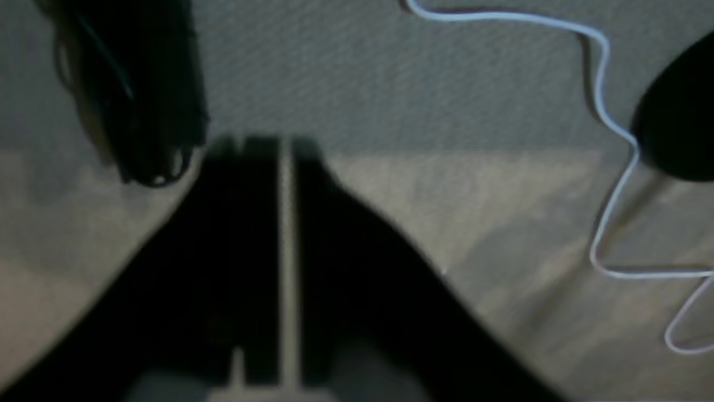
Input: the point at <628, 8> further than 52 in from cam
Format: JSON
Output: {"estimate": false}
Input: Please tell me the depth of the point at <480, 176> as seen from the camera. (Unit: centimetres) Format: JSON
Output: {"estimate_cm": 75.5}
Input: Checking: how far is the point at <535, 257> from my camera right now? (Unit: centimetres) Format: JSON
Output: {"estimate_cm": 86.7}
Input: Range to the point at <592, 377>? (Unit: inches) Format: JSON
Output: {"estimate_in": 43.1}
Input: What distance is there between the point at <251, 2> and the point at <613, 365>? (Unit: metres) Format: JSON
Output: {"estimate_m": 0.879}
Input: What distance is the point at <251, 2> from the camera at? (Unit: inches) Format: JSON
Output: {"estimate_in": 22.3}
